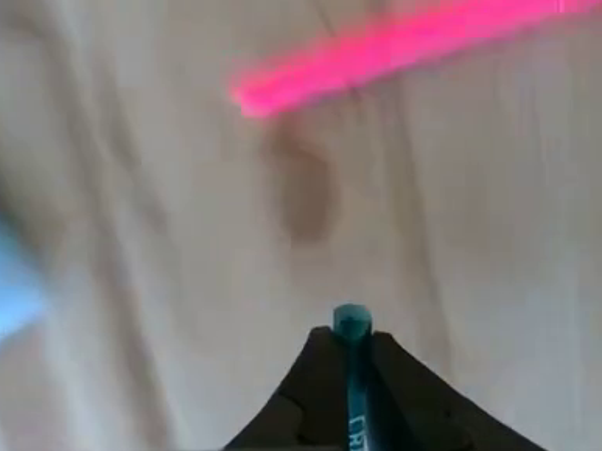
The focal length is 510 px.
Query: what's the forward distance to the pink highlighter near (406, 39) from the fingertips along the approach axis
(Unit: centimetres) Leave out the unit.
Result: 2.5
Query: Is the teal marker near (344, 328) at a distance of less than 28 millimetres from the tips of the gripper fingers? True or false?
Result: True.
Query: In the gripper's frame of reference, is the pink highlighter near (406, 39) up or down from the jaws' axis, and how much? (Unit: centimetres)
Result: 6.6 up
